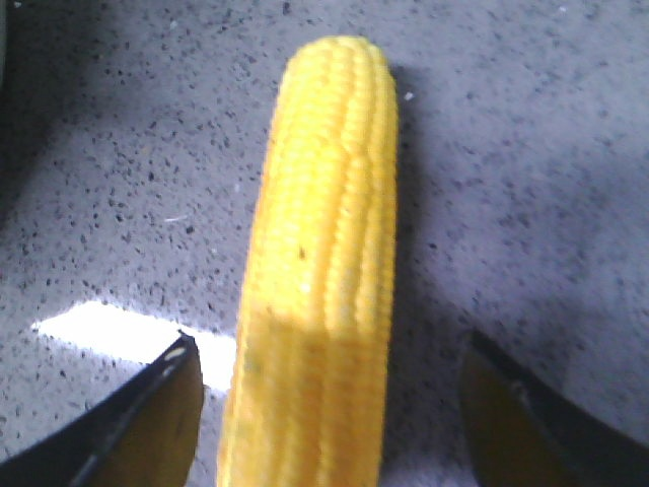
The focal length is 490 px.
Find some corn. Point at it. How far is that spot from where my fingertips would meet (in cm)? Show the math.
Where the fingertips would meet: pixel (331, 367), depth ≈ 11.7 cm
Corn: pixel (319, 265), depth ≈ 14.1 cm
Ahead = object depth − fingertip depth = 14.1 − 11.7 = 2.4 cm
Right of the fingertips ≈ -0.3 cm
Down from the fingertips ≈ -2.3 cm
Distance = √(ahead² + right² + down²) = √(2.4² + (-0.3)² + (-2.3)²) = 3.3 cm
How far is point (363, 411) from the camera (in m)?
0.139
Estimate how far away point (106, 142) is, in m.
0.205
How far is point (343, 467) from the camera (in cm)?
13.6
